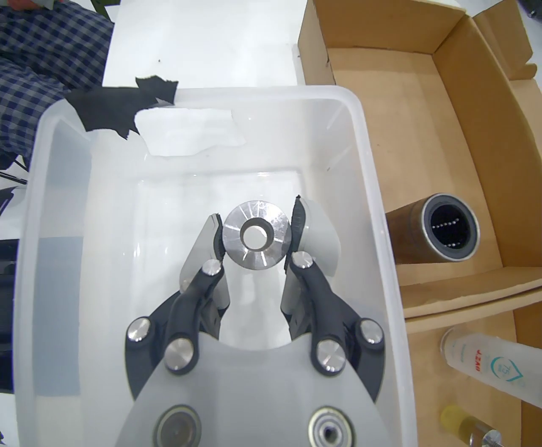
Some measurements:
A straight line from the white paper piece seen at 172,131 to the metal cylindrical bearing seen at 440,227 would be 9 in long.
